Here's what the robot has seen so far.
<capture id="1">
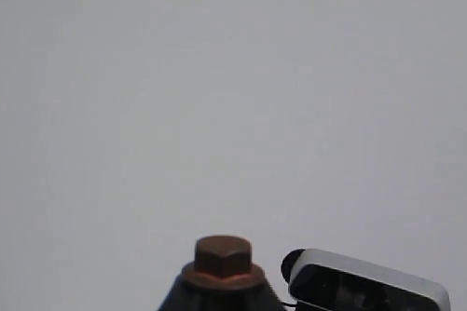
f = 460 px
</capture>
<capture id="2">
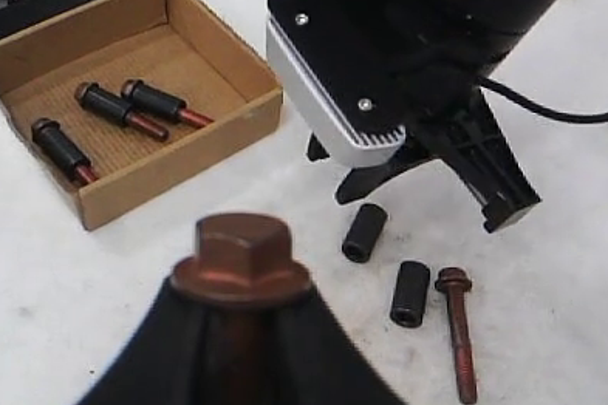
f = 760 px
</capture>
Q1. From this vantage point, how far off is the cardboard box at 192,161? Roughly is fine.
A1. ~0.48 m.

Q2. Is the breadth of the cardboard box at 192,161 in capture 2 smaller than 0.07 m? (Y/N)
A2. N.

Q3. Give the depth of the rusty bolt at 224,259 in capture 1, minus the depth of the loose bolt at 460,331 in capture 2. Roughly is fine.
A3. -0.30 m.

